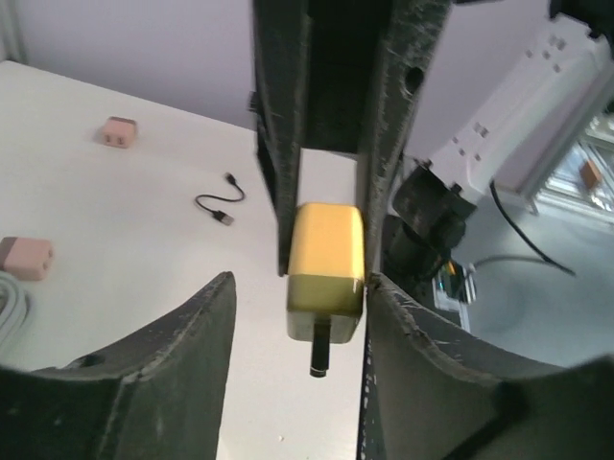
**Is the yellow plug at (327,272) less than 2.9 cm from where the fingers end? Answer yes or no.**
Yes.

